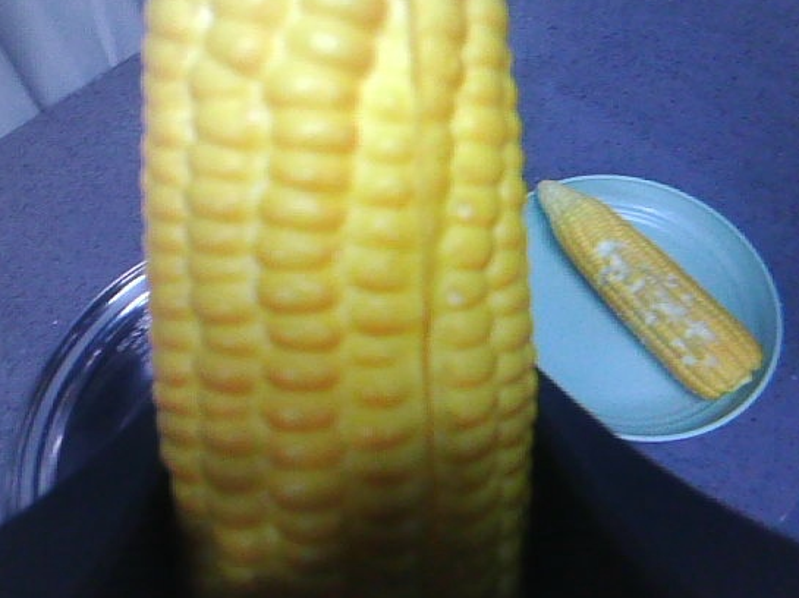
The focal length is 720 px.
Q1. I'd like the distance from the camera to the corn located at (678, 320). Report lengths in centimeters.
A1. roughly 42.4 centimeters

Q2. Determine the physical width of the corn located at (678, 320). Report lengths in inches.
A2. roughly 1.9 inches

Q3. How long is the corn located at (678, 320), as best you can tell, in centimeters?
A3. roughly 17.2 centimeters

